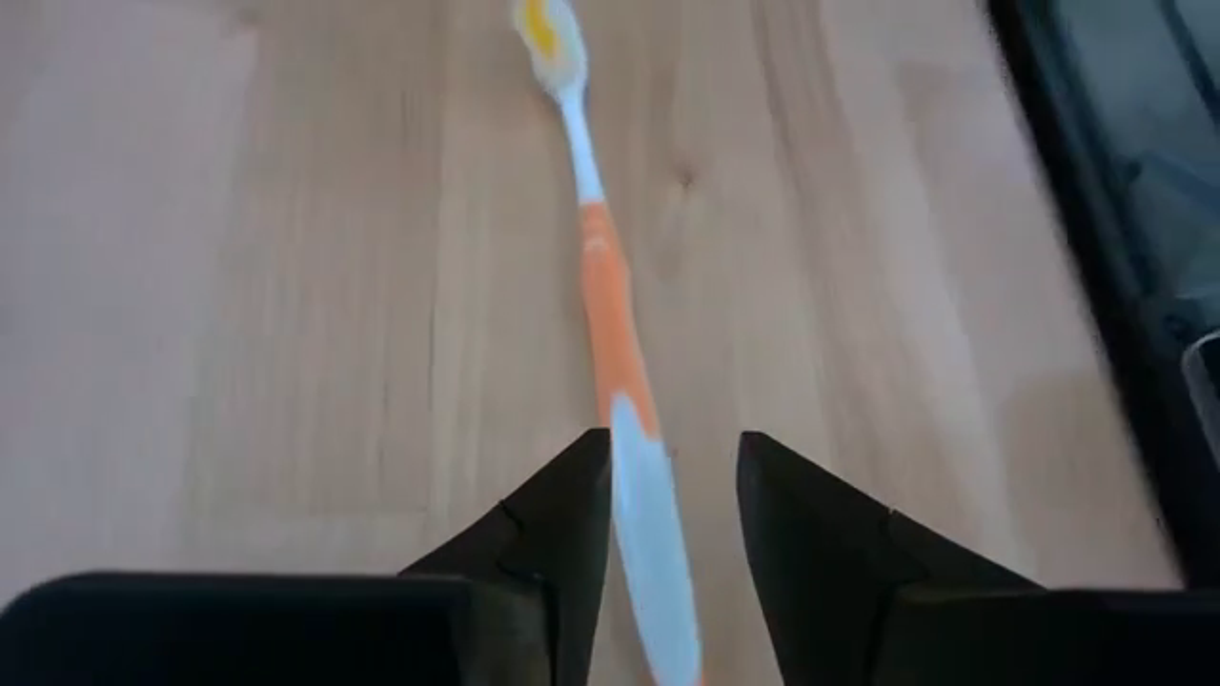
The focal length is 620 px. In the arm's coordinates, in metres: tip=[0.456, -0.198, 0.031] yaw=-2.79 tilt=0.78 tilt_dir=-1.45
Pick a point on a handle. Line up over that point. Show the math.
Handle: pixel (639, 498)
Spot straight below the gripper: (637, 484)
Offset right in the image ≈ 0.000 m
Offset up in the image ≈ -0.003 m
Image right, in the arm's axes = (cos(yaw), sin(yaw)) = (cos(-2.79), sin(-2.79)) = (-0.939, -0.344)
Image up, in the arm's axes = (-sin(yaw), cos(yaw)) = (0.344, -0.939)
Move = offset right · image right + offset up · image up = 0.000 · (-0.939, -0.344) + (-0.003) · (0.344, -0.939) = (-0.001, 0.003) m
Goal = tip + move = (0.456, -0.198) + (-0.001, 0.003) = (0.455, -0.195) m
Length of the move = √((-0.001)² + 0.003²) = 0.003 m
Lined up before the move (within 0.02 m)? 0.003 < 0.02, so yes
